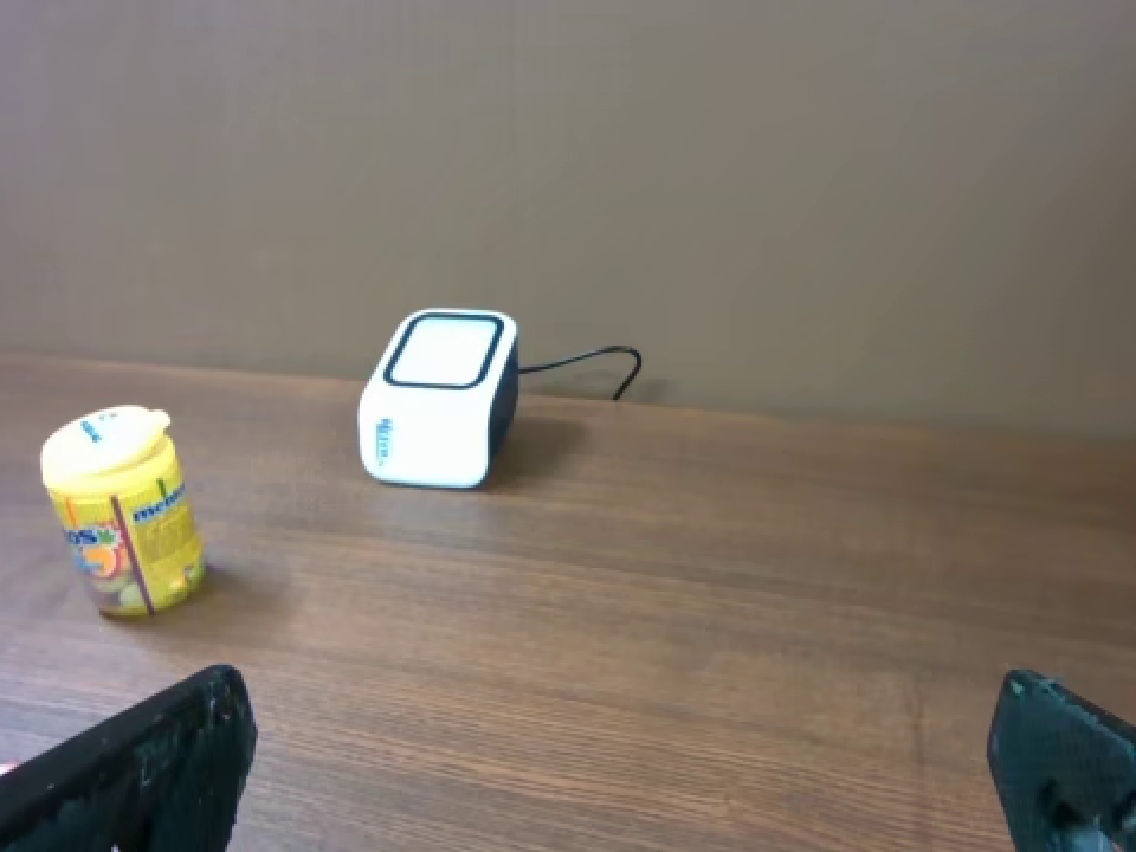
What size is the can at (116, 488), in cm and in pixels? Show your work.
Actual span: about 10.6 cm
Edges: (97, 413), (148, 613)
Apparent span = sqrt((148 - 97)^2 + (613 - 413)^2) = 206 px
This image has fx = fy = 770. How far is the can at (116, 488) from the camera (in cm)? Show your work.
Distance = focal length * actual span / apparent span = 770 * 10.6 / 206 = 39.6 cm
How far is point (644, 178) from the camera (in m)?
0.587
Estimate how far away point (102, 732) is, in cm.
7.3
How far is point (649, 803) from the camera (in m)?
0.299
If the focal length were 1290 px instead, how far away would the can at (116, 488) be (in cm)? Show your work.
Distance = focal length * actual span / apparent span = 1290 * 10.6 / 206 = 66.4 cm
